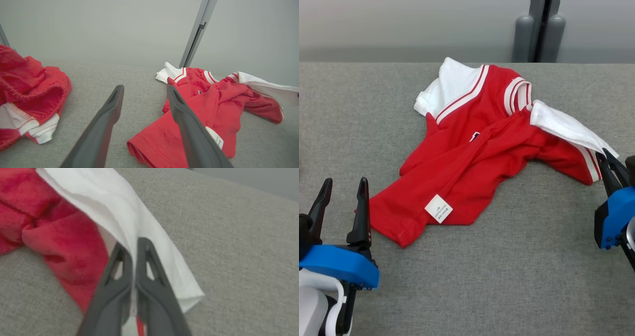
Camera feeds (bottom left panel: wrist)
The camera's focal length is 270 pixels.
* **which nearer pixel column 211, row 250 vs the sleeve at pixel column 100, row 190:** sleeve at pixel column 100, row 190
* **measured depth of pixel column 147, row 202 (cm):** 24
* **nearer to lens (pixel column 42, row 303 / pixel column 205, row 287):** pixel column 42, row 303
